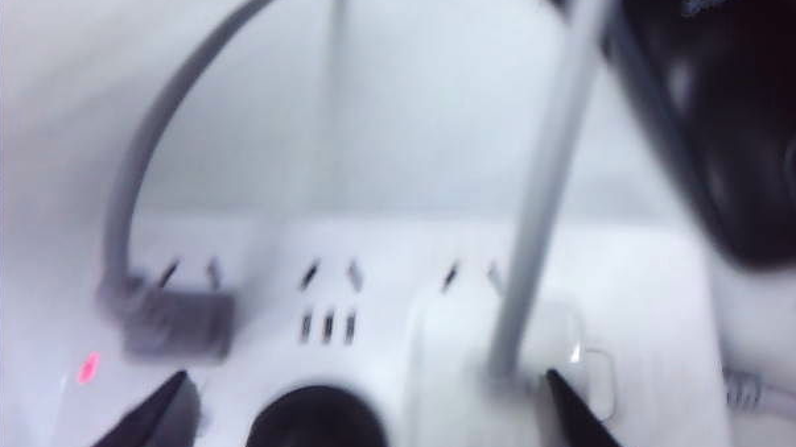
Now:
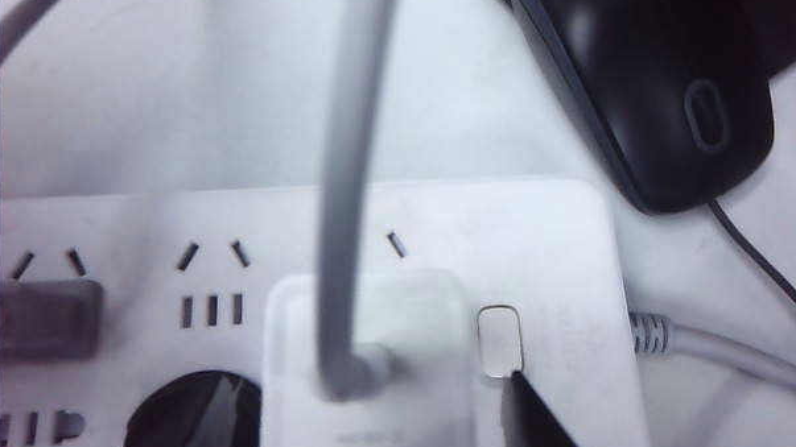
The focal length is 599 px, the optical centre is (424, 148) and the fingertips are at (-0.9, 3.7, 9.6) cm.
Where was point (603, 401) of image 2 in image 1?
out of view
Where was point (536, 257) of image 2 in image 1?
[635, 302]
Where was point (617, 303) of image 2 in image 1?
[709, 356]
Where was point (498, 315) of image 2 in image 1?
[594, 359]
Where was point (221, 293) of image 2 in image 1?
[336, 313]
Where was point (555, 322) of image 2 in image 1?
[648, 368]
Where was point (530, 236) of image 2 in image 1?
[626, 282]
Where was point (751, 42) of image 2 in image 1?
out of view
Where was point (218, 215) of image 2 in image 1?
[337, 238]
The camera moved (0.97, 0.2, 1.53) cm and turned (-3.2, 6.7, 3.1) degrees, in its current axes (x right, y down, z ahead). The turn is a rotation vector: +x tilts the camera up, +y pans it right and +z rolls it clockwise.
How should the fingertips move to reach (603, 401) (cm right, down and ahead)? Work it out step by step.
Match in image 1: out of view, so can't triangulate
Estimated depth ~ 15.7 cm
Right of the camera = (x - centre x) * depth / focal length = (603 - 424) * 15.7 / 599 = 4.7 cm
Down from the camera = (y - centre y) * depth / focal length = (401 - 148) * 15.7 / 599 = 6.6 cm
From the fingertips = (right, down, depth) - fingertips = (4.7, 6.6, 15.7) - (-0.9, 3.7, 9.6) = (5.6, 2.9, 6.1) cm
Between the fingers? no
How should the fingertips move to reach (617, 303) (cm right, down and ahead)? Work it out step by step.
Match in image 1: (709, 356)
Lens distortion: small
Without the rotation = (709, 356) rotated by (3.2, -6.7, -3.1) degrees = (633, 298)
Shift in x = 633 - 617 = 16 px
Pixels from centre = 633 - 424 = 209 px
Depth = (focal length * move right - pixels from centre * move ahead) / shift = (599 * 0.97 - 209 * 1.53) / 16 = (581.03 - 319.77) / 16 = 261.26 / 16 = 16.3 cm
Right of the camera = (x - centre x) * depth / focal length = (617 - 424) * 16.3 / 599 = 5.3 cm
Down from the camera = (y - centre y) * depth / focal length = (303 - 148) * 16.3 / 599 = 4.2 cm
From the fingertips = (right, down, depth) - fingertips = (5.3, 4.2, 16.3) - (-0.9, 3.7, 9.6) = (6.2, 0.5, 6.7) cm
Between the fingers? no
